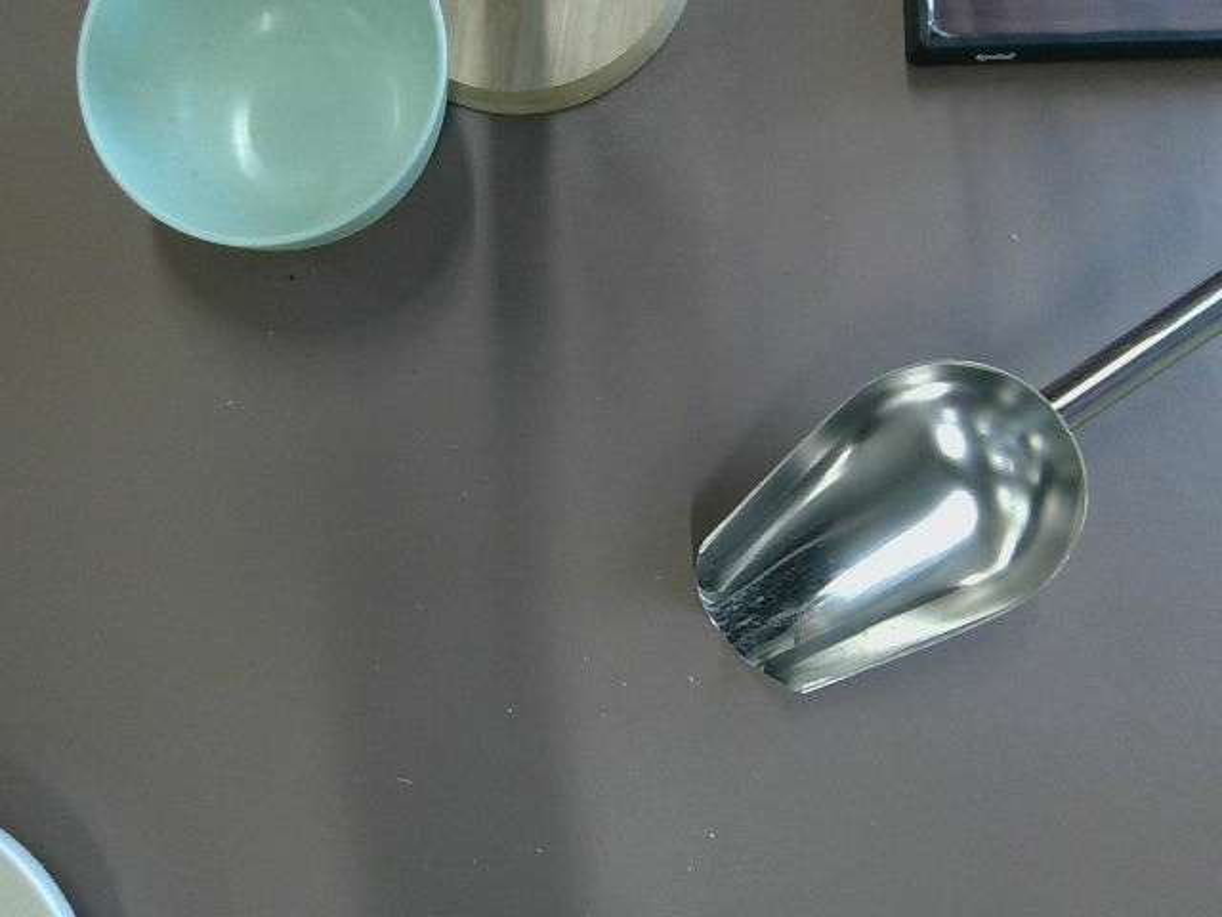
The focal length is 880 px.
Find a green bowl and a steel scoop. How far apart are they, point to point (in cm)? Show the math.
Green bowl: pixel (262, 115), depth ≈ 36.7 cm
Steel scoop: pixel (898, 526), depth ≈ 34.1 cm
Offset in the image plane ≈ 30.6 cm
Depth offset = 36.7 - 34.1 = 2.6 cm
Straight-line distance = √(offset in the image plane² + depth offset²) = √(30.6² + 2.6²) = 30.7 cm
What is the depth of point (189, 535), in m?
0.367
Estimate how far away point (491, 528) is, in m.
0.365
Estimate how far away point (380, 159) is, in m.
0.362
